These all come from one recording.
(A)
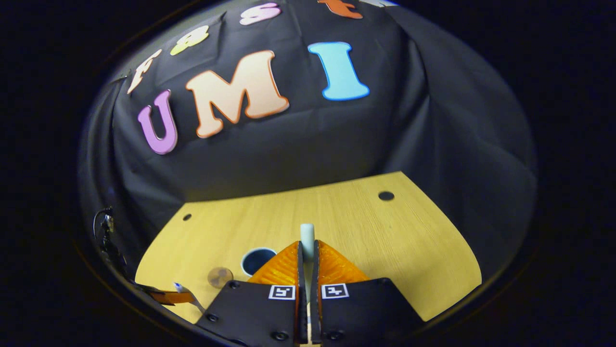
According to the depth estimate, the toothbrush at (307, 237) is 5.1 in from the camera.
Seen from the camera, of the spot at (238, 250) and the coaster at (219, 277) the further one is the spot at (238, 250).
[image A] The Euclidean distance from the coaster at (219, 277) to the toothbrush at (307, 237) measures 13.9 in.
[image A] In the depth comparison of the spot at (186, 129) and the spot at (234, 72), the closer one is the spot at (234, 72).
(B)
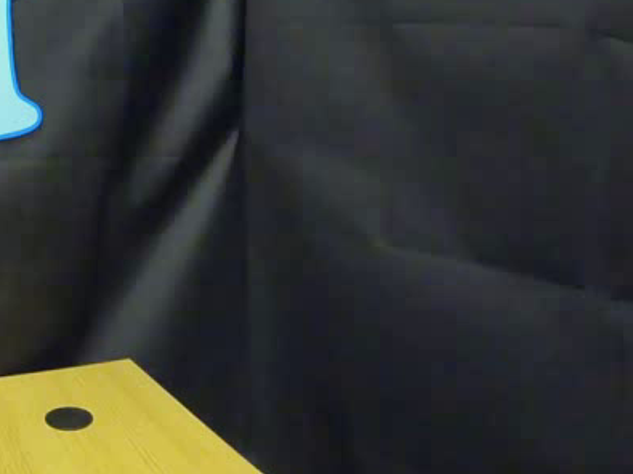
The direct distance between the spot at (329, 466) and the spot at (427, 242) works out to 15.4 in.
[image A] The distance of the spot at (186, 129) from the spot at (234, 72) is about 12.9 in.
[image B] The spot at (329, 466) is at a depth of 28.4 in.
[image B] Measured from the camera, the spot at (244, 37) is 31.3 in away.
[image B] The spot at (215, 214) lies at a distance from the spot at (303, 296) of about 7.8 in.
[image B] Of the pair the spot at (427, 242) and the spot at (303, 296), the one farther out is the spot at (303, 296).
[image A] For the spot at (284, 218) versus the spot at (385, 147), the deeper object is the spot at (385, 147).
